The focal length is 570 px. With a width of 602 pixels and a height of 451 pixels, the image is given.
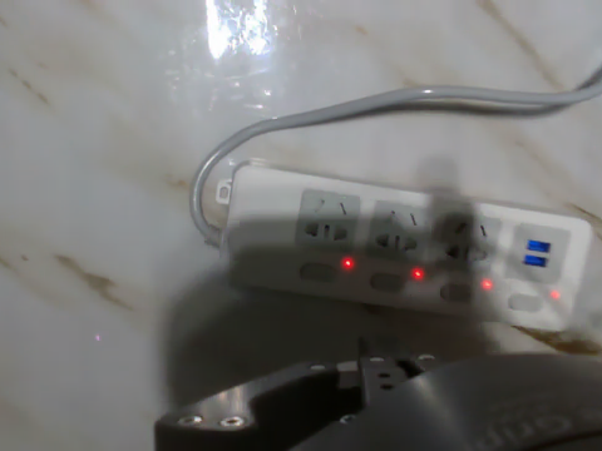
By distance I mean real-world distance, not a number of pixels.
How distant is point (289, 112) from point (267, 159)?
31 millimetres

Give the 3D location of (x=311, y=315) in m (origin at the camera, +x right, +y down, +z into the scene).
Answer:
(0.007, 0.058, 0.366)

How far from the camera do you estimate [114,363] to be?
36.0cm

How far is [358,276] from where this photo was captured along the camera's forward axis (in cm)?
33.2

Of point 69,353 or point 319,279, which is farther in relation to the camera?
point 69,353

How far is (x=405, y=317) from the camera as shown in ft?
1.22

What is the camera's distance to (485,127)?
35.5 centimetres

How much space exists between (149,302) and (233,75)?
0.15 meters

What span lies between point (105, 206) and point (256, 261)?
0.328ft

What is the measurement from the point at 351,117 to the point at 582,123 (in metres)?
0.14

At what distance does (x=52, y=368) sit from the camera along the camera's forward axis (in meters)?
0.36

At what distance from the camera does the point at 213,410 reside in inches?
4.50

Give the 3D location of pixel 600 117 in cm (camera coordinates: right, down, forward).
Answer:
(18.7, -6.8, 36.1)

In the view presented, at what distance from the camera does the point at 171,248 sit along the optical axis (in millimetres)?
351

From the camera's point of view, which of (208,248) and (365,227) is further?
(208,248)

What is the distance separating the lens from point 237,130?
0.34 meters

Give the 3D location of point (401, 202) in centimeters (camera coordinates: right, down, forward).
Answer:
(5.8, -1.3, 32.7)

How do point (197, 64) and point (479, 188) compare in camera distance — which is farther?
point (479, 188)

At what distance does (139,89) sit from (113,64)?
2.0cm

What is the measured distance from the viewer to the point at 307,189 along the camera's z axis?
1.053ft

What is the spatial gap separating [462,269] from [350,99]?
12.2 cm
